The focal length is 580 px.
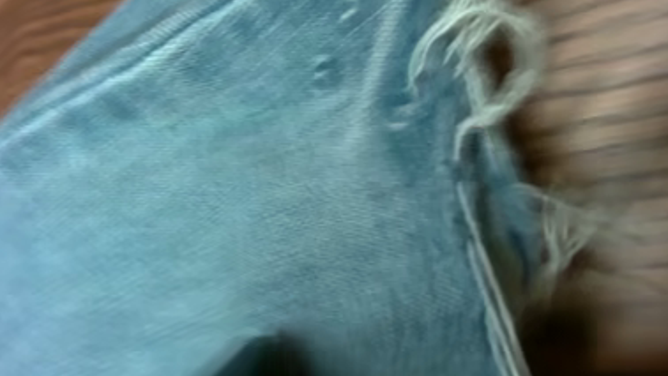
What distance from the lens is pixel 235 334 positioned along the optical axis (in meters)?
0.128

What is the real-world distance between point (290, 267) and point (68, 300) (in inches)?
3.11

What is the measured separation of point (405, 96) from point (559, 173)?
30 millimetres

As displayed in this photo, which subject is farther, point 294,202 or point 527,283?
point 294,202

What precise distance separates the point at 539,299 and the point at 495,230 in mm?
14

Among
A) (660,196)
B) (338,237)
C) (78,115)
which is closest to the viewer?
(660,196)

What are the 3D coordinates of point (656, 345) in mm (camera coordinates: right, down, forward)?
(51, 25, 89)

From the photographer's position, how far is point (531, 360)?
3.88 inches

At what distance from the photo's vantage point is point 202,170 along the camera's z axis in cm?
13.0

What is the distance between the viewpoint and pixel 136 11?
14.6cm

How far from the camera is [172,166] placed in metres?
0.135

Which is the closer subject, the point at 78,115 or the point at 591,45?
the point at 591,45

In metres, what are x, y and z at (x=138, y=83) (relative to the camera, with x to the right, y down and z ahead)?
(-0.046, -0.025, 0.137)

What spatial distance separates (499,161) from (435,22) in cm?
2.7

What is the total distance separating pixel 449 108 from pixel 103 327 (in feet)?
0.360

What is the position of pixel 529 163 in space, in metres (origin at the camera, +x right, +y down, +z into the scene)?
(0.034, -0.004, 0.098)

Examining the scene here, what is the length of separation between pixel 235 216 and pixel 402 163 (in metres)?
0.041

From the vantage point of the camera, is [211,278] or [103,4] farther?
[103,4]

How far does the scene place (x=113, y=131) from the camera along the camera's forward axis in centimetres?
14.5

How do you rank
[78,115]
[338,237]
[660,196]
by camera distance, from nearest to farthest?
[660,196] → [338,237] → [78,115]

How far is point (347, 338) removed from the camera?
0.368 feet

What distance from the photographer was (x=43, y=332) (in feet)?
0.557

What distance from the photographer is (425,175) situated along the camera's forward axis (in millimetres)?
102
